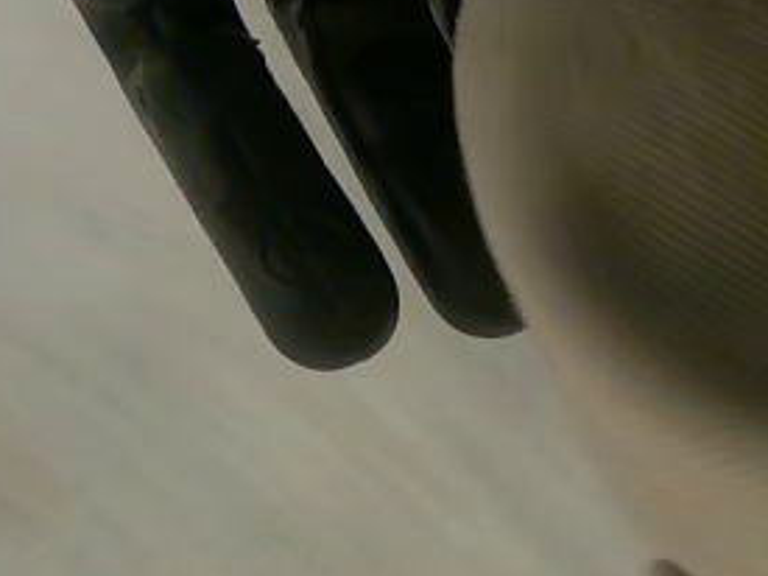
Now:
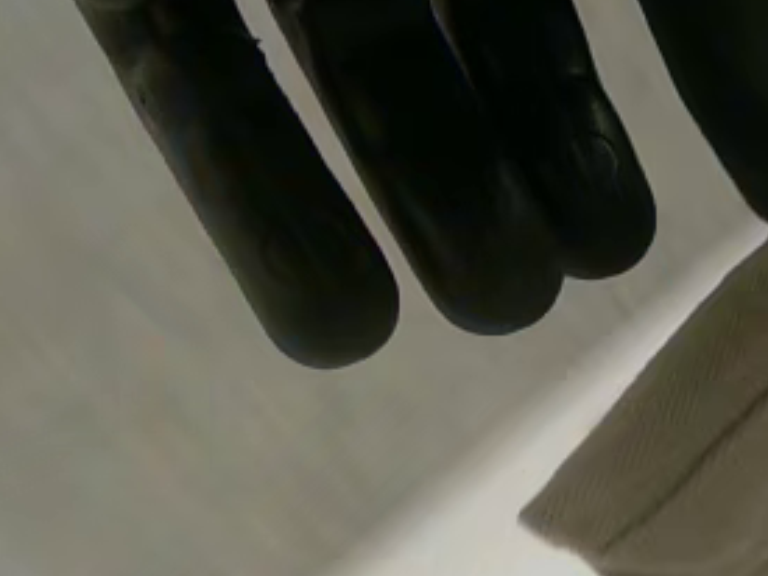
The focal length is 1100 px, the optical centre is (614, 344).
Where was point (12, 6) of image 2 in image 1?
[36, 380]
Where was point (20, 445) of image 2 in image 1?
out of view
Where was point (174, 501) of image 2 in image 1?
out of view
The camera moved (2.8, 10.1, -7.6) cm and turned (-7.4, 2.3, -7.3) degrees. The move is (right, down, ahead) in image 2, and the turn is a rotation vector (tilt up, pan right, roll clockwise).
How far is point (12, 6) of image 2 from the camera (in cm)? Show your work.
In image 1: (36, 380)
Lens distortion: small
Corrected for the turn = (36, 380) rotated by (7.4, -2.3, 7.3) degrees = (-18, 158)
Disparity in y = 158 - 6 = 152 px
Pixels from centre = 158 - 344 = -186 px
Depth = (focal length * move down - pixels from centre * move ahead) / disparity = (1100 * 10.1 - (-186) * (-7.6)) / 152 = (11110 - 1413.6) / 152 = 9696.4 / 152 = 63.8 cm
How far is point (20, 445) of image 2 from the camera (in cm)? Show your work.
In image 1: out of view, so can't triangulate
Depth by eye ≈ 66.2 cm
